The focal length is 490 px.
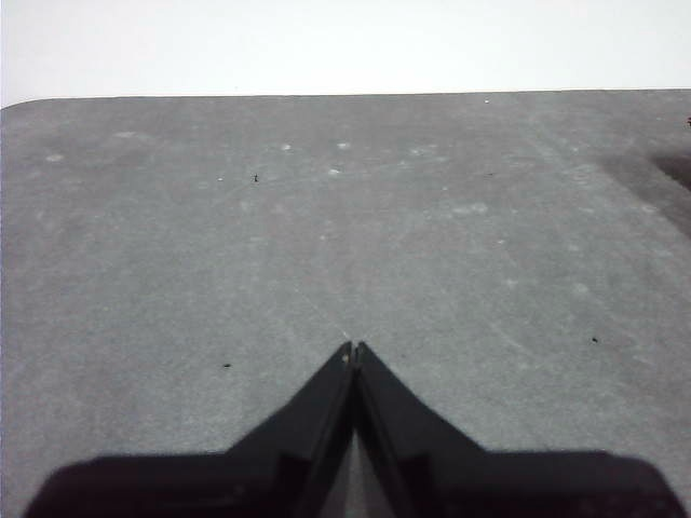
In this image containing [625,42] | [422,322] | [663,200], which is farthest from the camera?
[625,42]

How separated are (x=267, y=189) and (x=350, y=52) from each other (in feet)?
1.039

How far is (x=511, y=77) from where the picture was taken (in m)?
0.713

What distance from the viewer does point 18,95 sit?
663 millimetres

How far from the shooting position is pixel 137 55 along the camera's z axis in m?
0.651

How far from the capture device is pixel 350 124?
603 mm

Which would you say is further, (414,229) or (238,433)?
(414,229)

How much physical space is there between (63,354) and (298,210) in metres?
0.208

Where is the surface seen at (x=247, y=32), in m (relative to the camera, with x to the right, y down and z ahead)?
(-0.139, -0.299, 0.648)

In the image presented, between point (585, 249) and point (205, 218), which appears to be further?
point (205, 218)

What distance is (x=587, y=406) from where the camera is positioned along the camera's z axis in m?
0.255

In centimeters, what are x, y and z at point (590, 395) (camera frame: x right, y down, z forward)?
(12.5, 7.2, 26.1)

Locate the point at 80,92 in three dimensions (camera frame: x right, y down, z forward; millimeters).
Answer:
(-371, -228, 670)

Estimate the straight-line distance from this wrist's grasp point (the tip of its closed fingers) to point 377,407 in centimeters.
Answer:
3.9

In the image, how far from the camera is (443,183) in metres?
0.471

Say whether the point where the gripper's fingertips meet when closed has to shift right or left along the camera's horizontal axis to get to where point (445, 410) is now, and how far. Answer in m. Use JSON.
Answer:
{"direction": "right", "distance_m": 0.047}

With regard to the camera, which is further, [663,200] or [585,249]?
[663,200]

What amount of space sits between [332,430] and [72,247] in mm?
350

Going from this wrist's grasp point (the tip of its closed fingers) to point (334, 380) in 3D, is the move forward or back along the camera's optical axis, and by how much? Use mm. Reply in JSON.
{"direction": "back", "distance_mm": 27}

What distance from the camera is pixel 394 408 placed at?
3.66 inches

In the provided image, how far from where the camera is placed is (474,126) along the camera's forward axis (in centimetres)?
60.0

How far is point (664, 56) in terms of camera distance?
0.716m

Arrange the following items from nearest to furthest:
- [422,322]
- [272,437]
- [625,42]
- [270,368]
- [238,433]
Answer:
1. [272,437]
2. [238,433]
3. [270,368]
4. [422,322]
5. [625,42]

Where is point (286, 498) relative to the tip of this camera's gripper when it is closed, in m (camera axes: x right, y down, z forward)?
(-0.008, 0.002, -0.073)

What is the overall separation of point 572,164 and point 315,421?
19.65 inches

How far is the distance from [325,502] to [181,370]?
20.5 centimetres

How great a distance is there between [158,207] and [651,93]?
0.703 metres
